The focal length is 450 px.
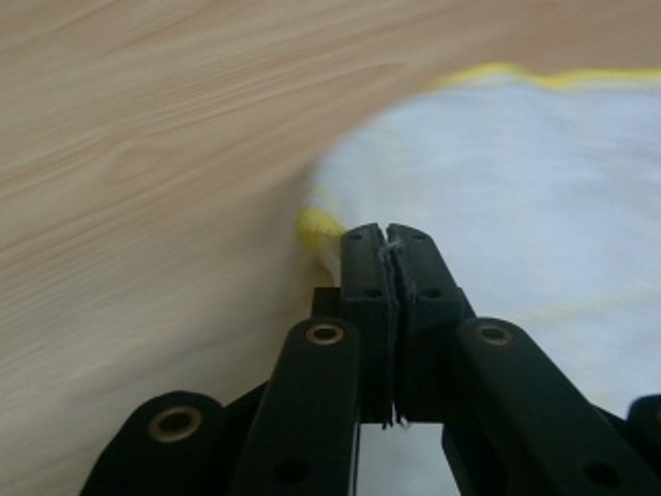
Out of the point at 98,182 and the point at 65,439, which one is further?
the point at 98,182

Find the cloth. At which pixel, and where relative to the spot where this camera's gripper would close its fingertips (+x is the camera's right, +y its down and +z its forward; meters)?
[573,187], offset (0.076, -0.030, 0.048)

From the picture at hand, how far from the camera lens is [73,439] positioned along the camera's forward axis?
107 mm

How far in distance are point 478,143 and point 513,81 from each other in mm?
40

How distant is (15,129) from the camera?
0.141 m

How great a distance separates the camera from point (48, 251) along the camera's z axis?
0.413 feet

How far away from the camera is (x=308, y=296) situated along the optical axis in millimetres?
130

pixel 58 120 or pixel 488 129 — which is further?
pixel 488 129

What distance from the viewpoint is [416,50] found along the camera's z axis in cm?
18.1

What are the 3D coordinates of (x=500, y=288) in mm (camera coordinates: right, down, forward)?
(53, 13, 139)

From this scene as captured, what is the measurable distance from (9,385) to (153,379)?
0.110 ft

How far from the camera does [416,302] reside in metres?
0.079

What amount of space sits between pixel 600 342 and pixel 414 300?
0.297 feet

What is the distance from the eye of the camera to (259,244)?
135 millimetres

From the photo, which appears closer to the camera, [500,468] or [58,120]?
[500,468]

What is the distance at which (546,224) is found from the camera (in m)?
0.152

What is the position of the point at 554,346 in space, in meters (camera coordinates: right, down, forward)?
(0.068, 0.030, 0.133)

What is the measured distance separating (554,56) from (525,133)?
0.165ft
